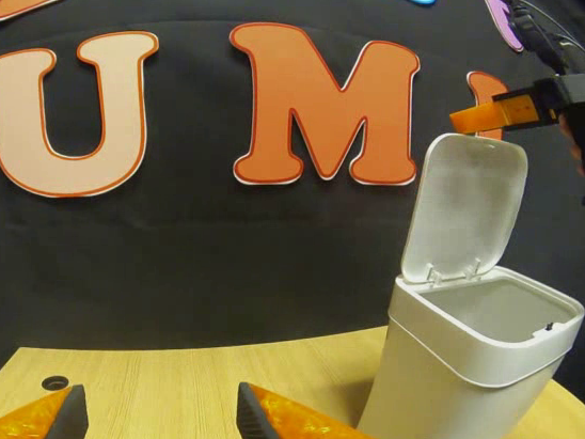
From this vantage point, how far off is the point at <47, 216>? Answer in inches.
19.1
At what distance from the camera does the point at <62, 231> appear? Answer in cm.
49.9
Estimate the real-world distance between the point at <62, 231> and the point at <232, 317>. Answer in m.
0.382
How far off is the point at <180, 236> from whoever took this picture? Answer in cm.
57.6
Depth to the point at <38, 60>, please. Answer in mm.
420
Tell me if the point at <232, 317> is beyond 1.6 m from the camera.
No
